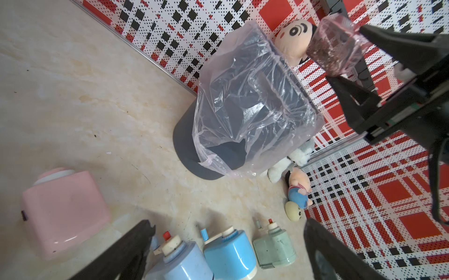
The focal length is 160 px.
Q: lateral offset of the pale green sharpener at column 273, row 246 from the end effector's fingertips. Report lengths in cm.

11.2 centimetres right

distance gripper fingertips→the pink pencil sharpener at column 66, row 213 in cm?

17.0 centimetres

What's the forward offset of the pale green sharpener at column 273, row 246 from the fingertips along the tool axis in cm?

16.4 centimetres

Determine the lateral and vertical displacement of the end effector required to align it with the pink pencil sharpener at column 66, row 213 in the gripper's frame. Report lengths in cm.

15.8 centimetres left, 4.3 centimetres down

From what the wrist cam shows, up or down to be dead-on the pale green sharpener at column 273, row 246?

down

